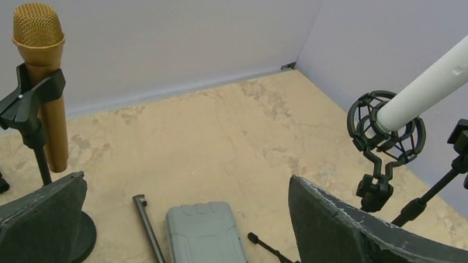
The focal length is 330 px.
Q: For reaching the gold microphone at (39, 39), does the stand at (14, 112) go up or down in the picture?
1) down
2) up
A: 2) up
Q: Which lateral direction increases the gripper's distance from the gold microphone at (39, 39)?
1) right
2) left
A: 1) right
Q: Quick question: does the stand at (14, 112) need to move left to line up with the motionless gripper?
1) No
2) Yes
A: 1) No
